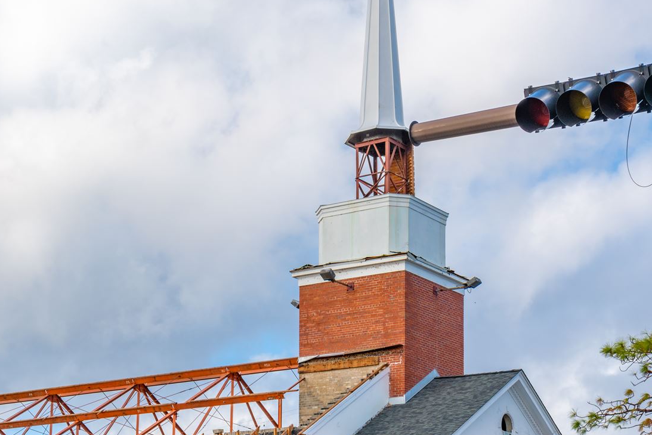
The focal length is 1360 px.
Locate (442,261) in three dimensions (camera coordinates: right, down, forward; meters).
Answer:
(3.28, 1.24, 38.89)

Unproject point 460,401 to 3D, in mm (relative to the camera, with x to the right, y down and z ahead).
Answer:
(3396, 4641, 34612)

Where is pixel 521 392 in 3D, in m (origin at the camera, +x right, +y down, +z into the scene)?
(5.13, 4.62, 36.24)

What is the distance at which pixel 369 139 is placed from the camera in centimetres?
3937

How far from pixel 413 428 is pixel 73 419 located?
32.6 feet

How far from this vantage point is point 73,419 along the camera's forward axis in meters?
37.3

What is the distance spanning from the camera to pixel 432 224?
127 feet

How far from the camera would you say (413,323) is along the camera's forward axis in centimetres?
3681

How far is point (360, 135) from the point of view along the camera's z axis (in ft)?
129

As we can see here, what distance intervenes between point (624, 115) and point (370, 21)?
2825 centimetres

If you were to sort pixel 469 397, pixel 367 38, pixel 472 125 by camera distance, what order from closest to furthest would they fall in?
1. pixel 472 125
2. pixel 469 397
3. pixel 367 38

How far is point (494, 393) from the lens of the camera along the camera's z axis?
114 feet

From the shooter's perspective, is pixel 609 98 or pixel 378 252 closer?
pixel 609 98

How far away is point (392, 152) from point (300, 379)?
7.04 metres

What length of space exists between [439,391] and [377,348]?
79.7 inches

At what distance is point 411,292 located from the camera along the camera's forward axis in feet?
121

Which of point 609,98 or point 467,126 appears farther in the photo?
point 467,126

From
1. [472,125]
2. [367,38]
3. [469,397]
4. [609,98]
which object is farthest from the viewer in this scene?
[367,38]

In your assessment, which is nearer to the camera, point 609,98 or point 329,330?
point 609,98

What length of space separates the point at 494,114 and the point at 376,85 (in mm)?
22544

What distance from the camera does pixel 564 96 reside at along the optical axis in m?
14.5

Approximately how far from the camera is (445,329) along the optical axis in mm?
38471

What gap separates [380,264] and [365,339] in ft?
6.75
